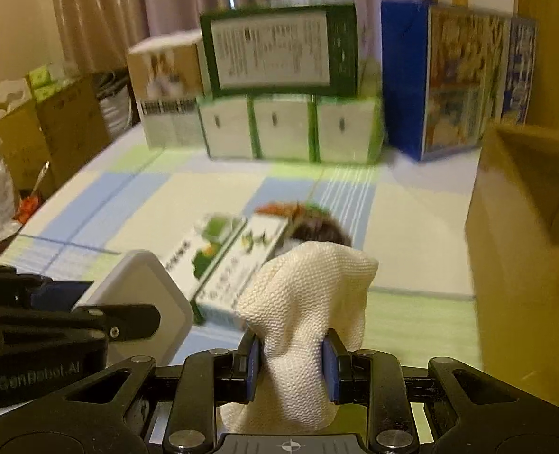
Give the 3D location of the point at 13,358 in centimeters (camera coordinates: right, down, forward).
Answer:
(-8.3, 3.9, 8.2)

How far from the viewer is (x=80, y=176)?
55.8 centimetres

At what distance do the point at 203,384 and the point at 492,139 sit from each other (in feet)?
0.930

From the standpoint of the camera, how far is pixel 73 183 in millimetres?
542

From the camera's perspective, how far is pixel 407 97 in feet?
1.449

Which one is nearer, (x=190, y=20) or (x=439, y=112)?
(x=439, y=112)

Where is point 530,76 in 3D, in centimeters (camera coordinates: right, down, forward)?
(42.9, -27.1, 46.1)

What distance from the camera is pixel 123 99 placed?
1.424 m

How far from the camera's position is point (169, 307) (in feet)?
0.643

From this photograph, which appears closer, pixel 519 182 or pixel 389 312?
pixel 519 182

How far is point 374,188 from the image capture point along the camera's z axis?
432 millimetres

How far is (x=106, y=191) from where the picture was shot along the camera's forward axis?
0.503 m

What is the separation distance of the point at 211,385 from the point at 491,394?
0.221 ft

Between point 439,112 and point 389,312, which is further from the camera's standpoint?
point 439,112

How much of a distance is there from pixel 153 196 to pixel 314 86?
0.851ft

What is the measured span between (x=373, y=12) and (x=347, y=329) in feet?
4.700

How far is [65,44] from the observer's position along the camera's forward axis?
4.854ft

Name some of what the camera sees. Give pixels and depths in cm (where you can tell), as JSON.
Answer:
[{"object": "bunched white cloth", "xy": [305, 303], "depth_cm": 13.4}, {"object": "open cardboard box", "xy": [551, 227]}]
